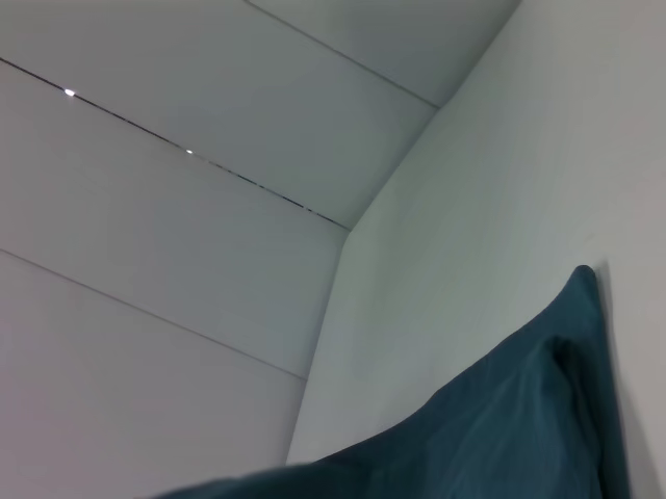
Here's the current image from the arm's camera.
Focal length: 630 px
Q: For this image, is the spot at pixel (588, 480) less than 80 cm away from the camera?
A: yep
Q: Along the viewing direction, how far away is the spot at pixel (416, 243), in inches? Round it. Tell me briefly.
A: The estimated depth of the spot at pixel (416, 243) from the camera is 35 in.
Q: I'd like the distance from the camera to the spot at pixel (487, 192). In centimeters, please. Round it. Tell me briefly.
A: Seen from the camera, the spot at pixel (487, 192) lies at a depth of 73 cm.
